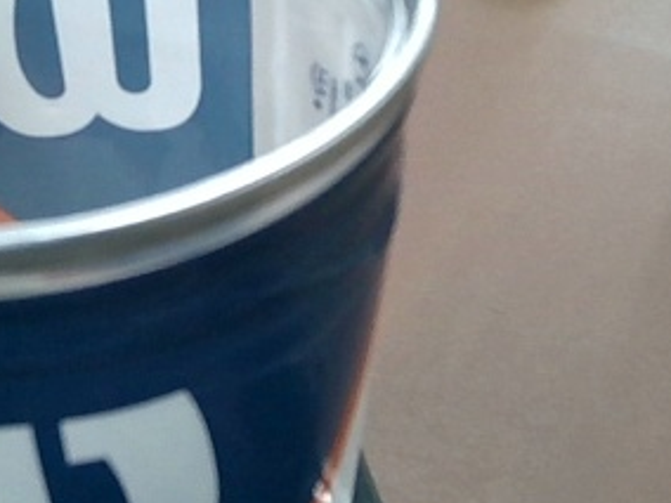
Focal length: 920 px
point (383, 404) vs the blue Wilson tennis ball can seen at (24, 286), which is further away Point (383, 404) is deeper.
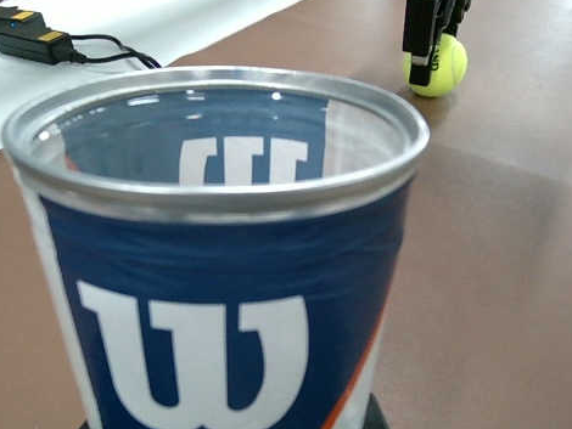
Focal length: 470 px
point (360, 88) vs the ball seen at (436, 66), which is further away The ball seen at (436, 66) is deeper.
